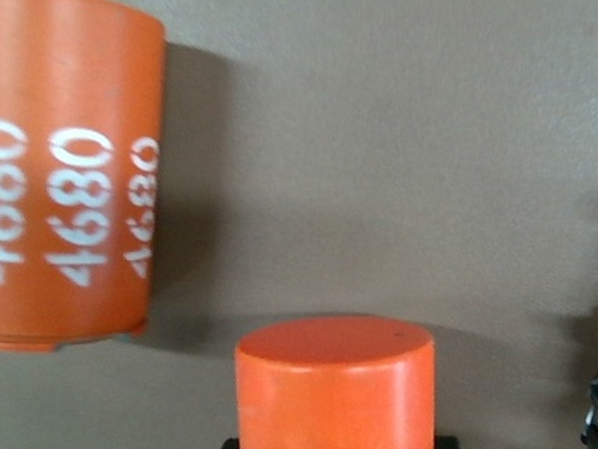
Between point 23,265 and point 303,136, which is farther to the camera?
point 303,136

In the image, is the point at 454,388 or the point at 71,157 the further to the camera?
the point at 454,388

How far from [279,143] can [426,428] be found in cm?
8.3

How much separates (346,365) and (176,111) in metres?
0.089

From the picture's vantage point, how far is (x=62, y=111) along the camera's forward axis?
0.138 meters

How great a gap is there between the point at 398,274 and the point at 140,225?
0.067m

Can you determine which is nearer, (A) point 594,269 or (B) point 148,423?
(A) point 594,269

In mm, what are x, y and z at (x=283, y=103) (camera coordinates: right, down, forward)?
(-4, -32, 163)

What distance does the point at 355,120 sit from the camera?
0.524ft

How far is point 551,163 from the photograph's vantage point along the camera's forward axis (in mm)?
150

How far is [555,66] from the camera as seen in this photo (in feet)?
0.486

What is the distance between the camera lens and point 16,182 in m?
0.138

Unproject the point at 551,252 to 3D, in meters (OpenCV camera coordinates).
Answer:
(0.067, 0.008, 0.152)

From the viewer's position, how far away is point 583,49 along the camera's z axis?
0.146m

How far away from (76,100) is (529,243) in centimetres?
11.5

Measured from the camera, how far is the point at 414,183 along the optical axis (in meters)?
0.158

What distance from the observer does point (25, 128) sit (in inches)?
5.40

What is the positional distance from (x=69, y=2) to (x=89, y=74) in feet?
0.049

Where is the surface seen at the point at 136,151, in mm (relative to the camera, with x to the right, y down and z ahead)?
(-38, -17, 148)

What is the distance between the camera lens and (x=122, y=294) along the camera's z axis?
14.9 centimetres

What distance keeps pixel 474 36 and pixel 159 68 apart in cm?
8.0
